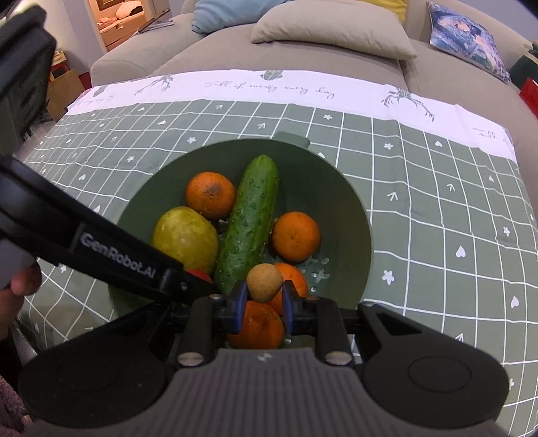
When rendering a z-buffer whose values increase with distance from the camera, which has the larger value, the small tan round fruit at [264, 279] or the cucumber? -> the cucumber
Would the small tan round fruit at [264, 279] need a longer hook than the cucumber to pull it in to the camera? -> no
